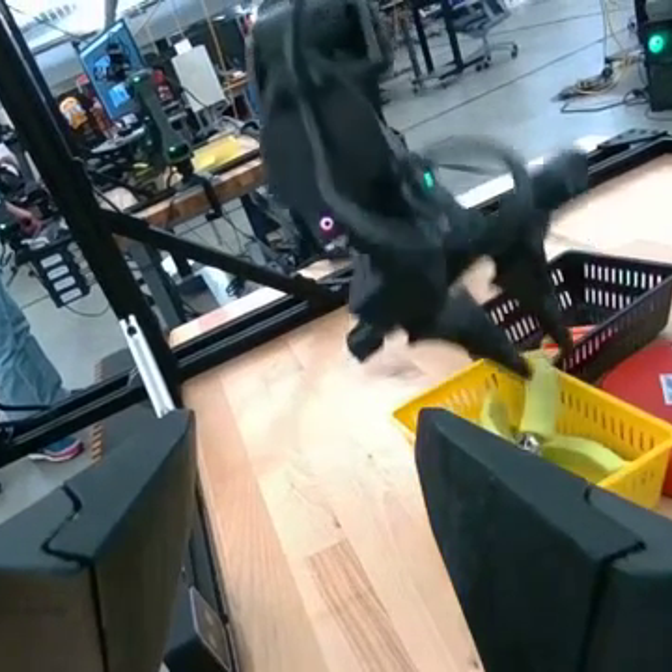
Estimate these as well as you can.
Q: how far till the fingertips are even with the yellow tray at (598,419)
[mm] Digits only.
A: 233
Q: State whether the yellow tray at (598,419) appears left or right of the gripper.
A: right
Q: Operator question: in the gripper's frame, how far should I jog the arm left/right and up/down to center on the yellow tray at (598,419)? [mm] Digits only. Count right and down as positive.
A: 199, 124
